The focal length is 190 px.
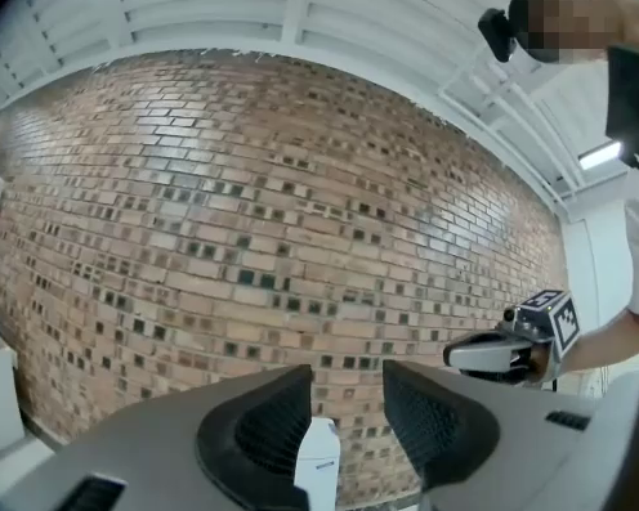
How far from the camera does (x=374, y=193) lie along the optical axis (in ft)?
2.69

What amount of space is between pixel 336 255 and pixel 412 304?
38.6 cm

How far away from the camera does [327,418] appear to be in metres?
0.54

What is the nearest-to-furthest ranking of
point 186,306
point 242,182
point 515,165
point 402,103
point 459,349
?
point 459,349 → point 186,306 → point 242,182 → point 402,103 → point 515,165

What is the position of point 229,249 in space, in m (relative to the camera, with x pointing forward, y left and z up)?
(0.662, 0.312, 0.025)

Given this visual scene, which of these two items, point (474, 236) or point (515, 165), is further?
point (515, 165)

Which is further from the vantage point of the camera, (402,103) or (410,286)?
(402,103)

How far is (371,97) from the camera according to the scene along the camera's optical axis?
3.242 feet

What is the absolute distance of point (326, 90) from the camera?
3.039 feet

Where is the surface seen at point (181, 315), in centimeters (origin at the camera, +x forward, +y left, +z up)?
(58.3, 47.4, -19.5)

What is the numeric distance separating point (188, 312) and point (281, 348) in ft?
1.11

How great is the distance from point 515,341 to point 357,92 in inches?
54.15

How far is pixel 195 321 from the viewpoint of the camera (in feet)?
1.93

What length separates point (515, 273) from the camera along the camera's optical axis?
93.5 cm

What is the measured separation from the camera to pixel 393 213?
816 millimetres

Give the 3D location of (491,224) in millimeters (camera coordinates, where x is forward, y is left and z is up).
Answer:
(964, -1097, 222)

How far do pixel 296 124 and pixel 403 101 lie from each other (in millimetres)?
820

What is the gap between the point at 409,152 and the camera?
0.93 meters

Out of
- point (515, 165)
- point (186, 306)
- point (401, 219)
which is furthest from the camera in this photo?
point (515, 165)

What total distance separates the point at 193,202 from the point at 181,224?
9.3 centimetres

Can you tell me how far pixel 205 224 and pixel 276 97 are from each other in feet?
2.43

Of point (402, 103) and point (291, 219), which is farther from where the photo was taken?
point (402, 103)

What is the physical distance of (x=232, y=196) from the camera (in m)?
0.70
